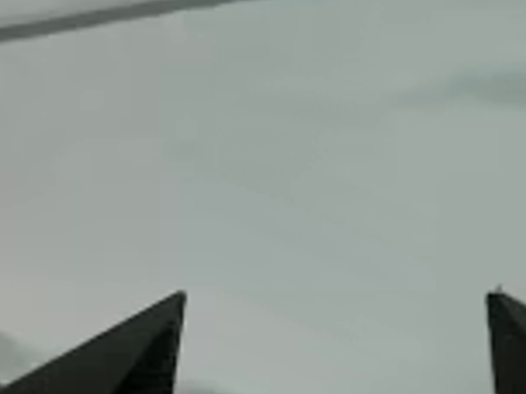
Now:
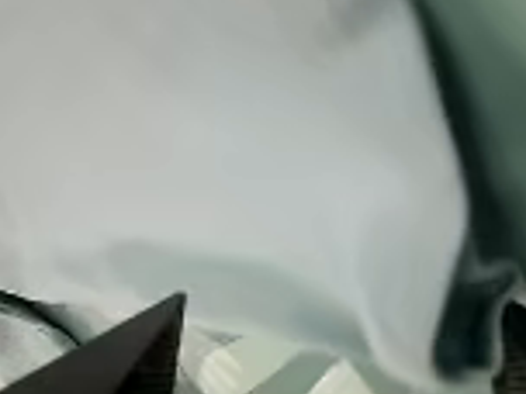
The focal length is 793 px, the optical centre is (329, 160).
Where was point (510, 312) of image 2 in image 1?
on the gripper
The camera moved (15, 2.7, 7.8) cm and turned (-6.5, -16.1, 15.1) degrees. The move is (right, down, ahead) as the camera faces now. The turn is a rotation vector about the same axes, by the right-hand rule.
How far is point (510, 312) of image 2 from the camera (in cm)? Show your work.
In image 1: it moves with the camera, so can't triangulate
Depth ~ 18.1 cm
